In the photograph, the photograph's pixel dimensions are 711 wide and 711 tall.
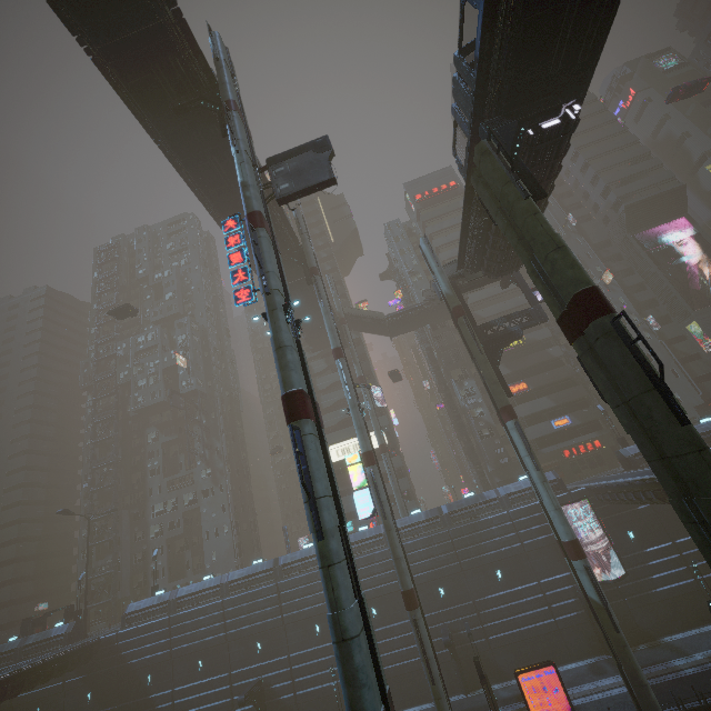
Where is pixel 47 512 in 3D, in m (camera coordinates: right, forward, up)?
(-56.20, 64.81, -28.66)

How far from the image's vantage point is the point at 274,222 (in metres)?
33.2

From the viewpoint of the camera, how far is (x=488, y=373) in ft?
88.5

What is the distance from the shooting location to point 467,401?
4950 cm

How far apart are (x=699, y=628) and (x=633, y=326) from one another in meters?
35.3

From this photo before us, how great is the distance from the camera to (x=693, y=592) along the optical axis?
29.6 m

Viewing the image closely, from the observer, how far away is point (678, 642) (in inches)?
1085

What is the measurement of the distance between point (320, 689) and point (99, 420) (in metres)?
54.1

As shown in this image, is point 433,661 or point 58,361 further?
point 58,361

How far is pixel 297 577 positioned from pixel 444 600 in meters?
14.4

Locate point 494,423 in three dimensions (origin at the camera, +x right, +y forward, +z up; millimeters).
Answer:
(19389, 49438, -9501)

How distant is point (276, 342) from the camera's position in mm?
13250

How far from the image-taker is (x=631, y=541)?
31.6 metres

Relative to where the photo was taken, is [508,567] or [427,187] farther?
[427,187]

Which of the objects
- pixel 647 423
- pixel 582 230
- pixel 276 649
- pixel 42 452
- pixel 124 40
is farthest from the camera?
pixel 42 452

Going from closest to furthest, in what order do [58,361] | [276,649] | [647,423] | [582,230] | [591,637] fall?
[647,423] → [591,637] → [276,649] → [582,230] → [58,361]

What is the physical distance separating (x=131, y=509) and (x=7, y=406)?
38317 mm

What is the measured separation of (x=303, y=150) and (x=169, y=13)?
1065 centimetres

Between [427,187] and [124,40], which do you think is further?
[427,187]

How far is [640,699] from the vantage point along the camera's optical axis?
19016 millimetres

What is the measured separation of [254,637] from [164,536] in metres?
27.5

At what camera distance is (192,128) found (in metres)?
24.3

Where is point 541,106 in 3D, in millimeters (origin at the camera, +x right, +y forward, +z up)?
(8342, 15938, 11181)
